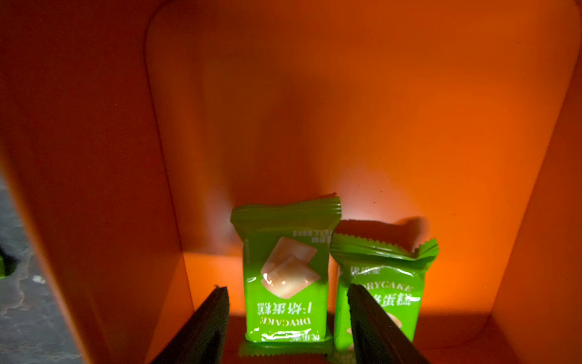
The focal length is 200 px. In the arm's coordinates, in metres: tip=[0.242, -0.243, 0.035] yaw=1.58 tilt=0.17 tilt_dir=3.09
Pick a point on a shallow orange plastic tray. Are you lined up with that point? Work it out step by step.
Shallow orange plastic tray: pixel (176, 111)
Going straight down, the gripper lands at: (289, 281)
Offset right in the image ≈ -0.050 m
Offset up in the image ≈ 0.077 m
Image right, in the arm's axes = (cos(yaw), sin(yaw)) = (cos(1.58), sin(1.58)) = (-0.009, 1.000)
Image up, in the arm's axes = (-sin(yaw), cos(yaw)) = (-1.000, -0.009)
Move = offset right × image right + offset up × image up = -0.050 × (-0.009, 1.000) + 0.077 × (-1.000, -0.009) = (-0.077, -0.051) m
Goal = tip + move = (0.242, -0.243) + (-0.077, -0.051) = (0.165, -0.294) m
Length of the move = √((-0.077)² + (-0.051)²) = 0.092 m
Lined up (within 0.02 m)? 0.092 ≥ 0.02, so no
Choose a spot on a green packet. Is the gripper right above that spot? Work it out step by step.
Green packet: pixel (283, 233)
Going straight down, the gripper lands at: (289, 281)
Offset right in the image ≈ -0.002 m
Offset up in the image ≈ 0.025 m
Image right, in the arm's axes = (cos(yaw), sin(yaw)) = (cos(1.58), sin(1.58)) = (-0.009, 1.000)
Image up, in the arm's axes = (-sin(yaw), cos(yaw)) = (-1.000, -0.009)
Move = offset right × image right + offset up × image up = -0.002 × (-0.009, 1.000) + 0.025 × (-1.000, -0.009) = (-0.025, -0.002) m
Goal = tip + move = (0.242, -0.243) + (-0.025, -0.002) = (0.217, -0.245) m
Length of the move = √((-0.025)² + (-0.002)²) = 0.025 m
Lined up (within 0.02 m)? 0.025 ≥ 0.02, so no
